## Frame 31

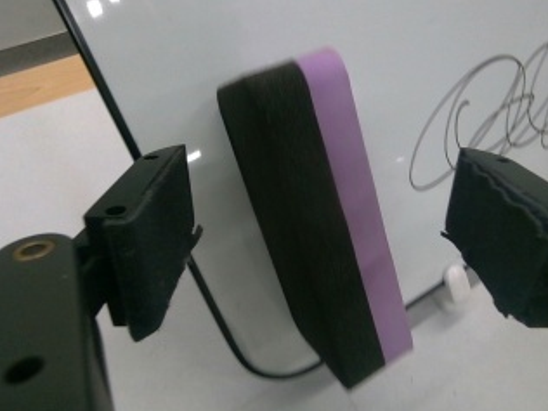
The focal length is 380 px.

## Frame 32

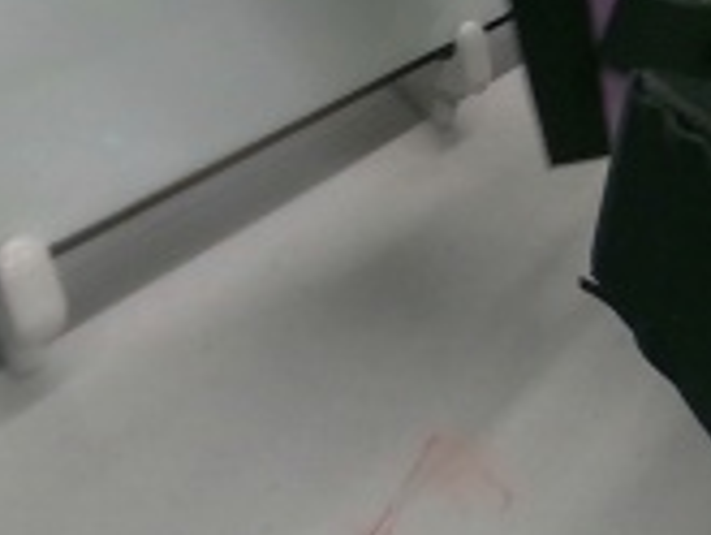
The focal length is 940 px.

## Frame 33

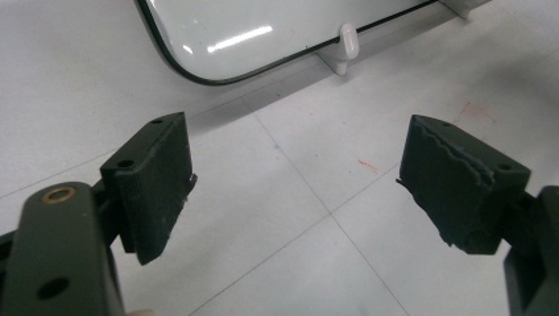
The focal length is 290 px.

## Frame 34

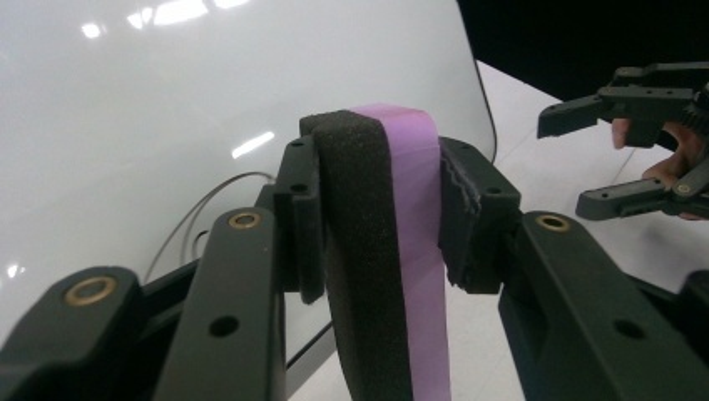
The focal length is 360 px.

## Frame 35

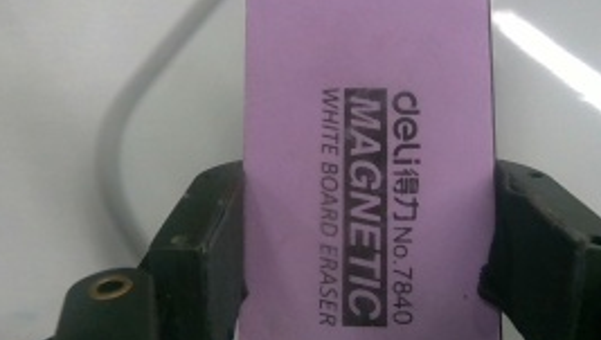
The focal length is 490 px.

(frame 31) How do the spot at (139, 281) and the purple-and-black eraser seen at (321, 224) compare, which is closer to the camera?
The spot at (139, 281).
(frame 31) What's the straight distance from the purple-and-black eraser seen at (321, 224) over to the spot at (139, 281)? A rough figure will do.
0.06 m.
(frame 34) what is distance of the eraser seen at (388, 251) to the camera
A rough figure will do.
0.10 m.
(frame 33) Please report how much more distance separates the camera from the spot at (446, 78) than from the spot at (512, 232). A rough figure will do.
0.16 m.
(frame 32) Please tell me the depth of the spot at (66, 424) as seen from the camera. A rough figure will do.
0.20 m.
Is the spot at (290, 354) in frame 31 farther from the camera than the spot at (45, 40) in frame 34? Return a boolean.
True
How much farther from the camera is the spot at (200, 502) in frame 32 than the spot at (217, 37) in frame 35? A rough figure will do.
0.04 m.
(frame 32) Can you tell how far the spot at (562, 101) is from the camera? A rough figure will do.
0.20 m.
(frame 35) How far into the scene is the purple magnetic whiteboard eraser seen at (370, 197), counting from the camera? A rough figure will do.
0.09 m.
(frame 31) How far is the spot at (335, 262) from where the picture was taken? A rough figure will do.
0.12 m.
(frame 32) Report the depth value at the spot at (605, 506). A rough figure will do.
0.26 m.
